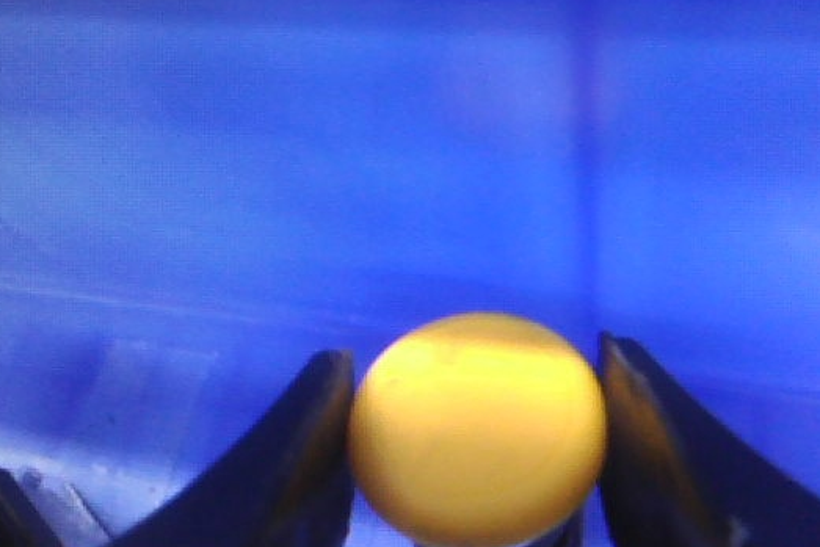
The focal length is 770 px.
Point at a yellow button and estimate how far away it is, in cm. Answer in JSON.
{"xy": [477, 438], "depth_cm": 9.4}
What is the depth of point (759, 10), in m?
0.076
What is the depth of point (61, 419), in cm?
19.6
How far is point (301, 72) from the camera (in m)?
0.100
